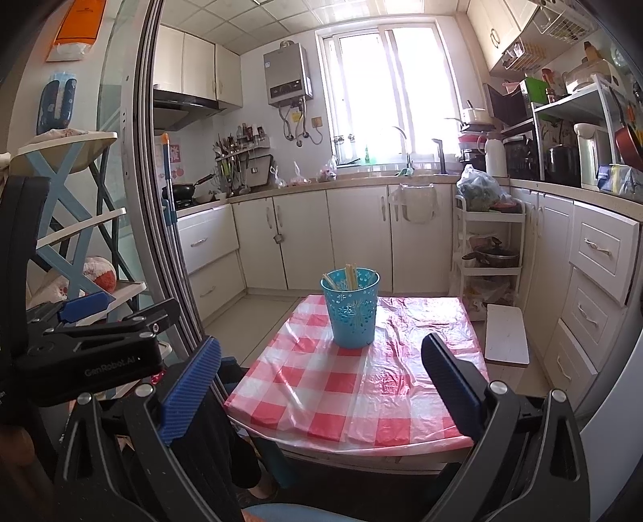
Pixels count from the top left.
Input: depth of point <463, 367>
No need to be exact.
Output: Its depth is about 8 centimeters.
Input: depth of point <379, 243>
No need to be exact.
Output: Its depth is about 145 centimeters.
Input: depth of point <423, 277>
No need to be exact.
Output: Its depth is about 143 centimeters.
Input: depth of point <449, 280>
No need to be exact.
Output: Its depth is about 131 centimeters.
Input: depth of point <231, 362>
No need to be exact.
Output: Its depth is about 83 centimeters.
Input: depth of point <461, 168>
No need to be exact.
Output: Its depth is about 157 centimeters.
